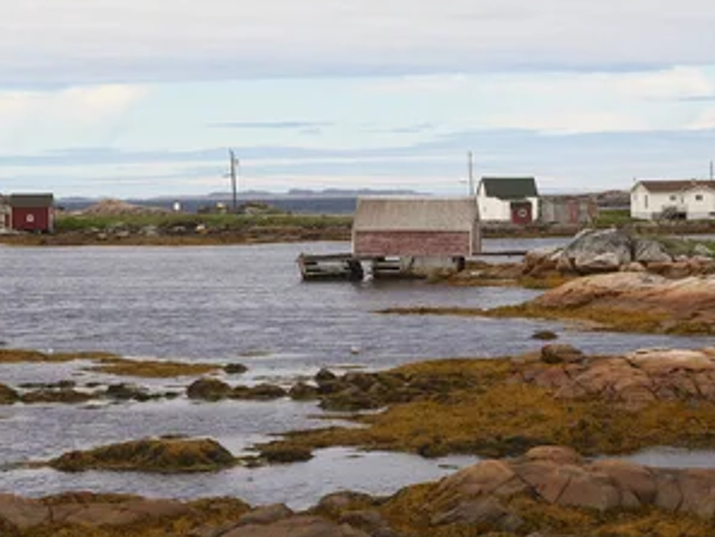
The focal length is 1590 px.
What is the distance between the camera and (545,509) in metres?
30.4

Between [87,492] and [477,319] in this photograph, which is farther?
[477,319]

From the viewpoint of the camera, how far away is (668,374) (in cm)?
4600

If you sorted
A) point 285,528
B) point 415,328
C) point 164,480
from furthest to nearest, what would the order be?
1. point 415,328
2. point 164,480
3. point 285,528

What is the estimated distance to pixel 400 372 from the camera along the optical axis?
54172 millimetres

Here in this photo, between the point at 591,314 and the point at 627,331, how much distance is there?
26.2ft

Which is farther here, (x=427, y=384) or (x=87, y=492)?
(x=427, y=384)

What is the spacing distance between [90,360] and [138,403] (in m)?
13.9

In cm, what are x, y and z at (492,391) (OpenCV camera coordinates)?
(409, 372, 4819)

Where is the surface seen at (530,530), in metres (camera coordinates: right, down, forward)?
(3.20, 4.84, 29.43)

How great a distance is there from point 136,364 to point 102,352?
269 inches

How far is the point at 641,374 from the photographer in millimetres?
46281

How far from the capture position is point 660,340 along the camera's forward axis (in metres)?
66.1

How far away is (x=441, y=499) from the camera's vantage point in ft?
102

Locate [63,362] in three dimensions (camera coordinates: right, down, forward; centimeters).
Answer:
(-1163, 371, 6371)

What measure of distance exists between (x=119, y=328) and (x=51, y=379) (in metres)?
22.2

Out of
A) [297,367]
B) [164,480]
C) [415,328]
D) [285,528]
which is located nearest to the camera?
[285,528]

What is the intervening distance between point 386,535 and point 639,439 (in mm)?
13408

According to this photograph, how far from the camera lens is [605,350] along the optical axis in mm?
62166

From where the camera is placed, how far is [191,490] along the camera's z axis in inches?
1382

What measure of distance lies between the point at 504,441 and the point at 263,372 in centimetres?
2040

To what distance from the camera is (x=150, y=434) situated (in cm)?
4417
